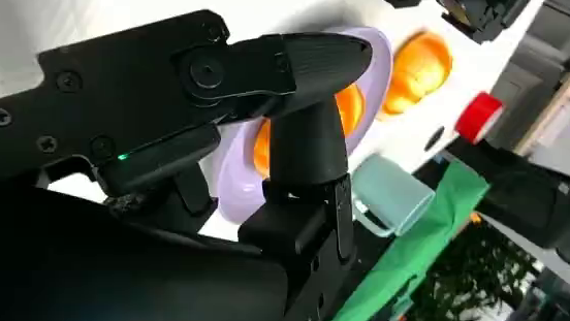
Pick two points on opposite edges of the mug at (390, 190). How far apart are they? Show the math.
Physical size ≈ 9.1 cm
Opposite edges: (363, 225), (405, 172)
Apparent size = √((405 - 363)² + (225 - 172)²) = 68 px
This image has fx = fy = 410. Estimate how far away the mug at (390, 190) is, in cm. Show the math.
Depth = focal length × physical size / apparent size = 410 × 9.1 / 68 = 54.9 cm
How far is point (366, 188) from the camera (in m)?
0.550
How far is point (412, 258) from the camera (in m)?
1.061
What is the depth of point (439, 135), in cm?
76.5
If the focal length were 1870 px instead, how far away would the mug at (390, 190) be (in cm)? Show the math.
Depth = focal length × physical size / apparent size = 1870 × 9.1 / 68 = 250.2 cm
